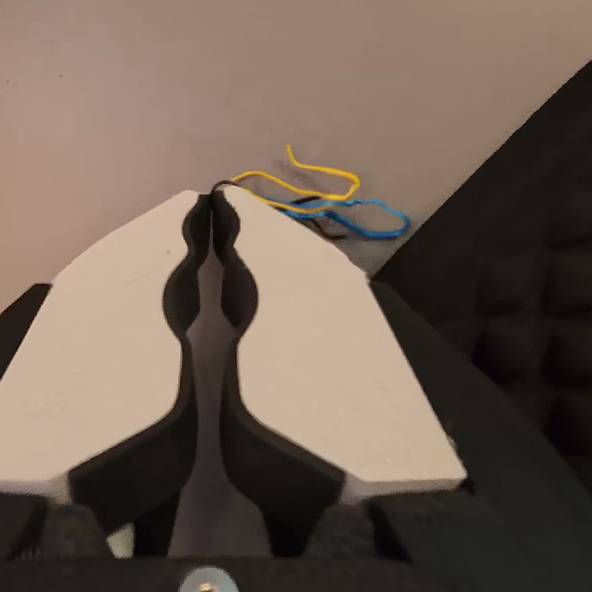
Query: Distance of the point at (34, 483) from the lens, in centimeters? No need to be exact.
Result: Looks like 6 cm.
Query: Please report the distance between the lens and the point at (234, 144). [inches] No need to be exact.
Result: Depth: 6 in.
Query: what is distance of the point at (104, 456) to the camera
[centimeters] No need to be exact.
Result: Depth: 6 cm.
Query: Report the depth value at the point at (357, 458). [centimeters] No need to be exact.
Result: 7 cm.
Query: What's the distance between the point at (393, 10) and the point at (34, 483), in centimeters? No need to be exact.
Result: Best guess: 14 cm.
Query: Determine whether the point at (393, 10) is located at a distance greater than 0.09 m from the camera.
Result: yes
